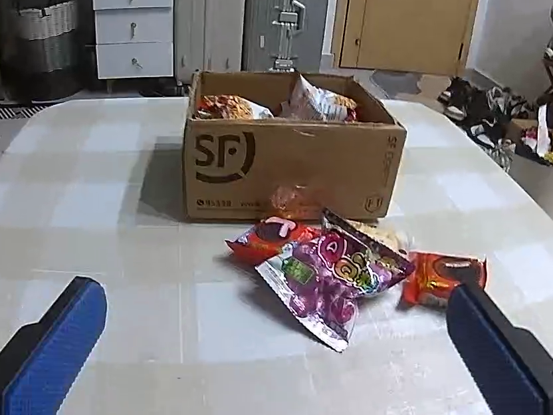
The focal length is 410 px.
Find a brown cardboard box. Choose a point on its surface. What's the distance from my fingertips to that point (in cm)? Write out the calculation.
Where the fingertips would meet: pixel (276, 270), depth ≈ 13.1 cm
Brown cardboard box: pixel (237, 164), depth ≈ 36.5 cm
Ahead = object depth − fingertip depth = 36.5 − 13.1 = 23.4 cm
Right of the fingertips ≈ -3.5 cm
Down from the fingertips ≈ -3.4 cm
Distance = √(ahead² + right² + down²) = √(23.4² + (-3.5)² + (-3.4)²) = 23.9 cm
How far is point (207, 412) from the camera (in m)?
0.232
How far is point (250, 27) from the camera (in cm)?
162.9
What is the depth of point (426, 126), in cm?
64.4
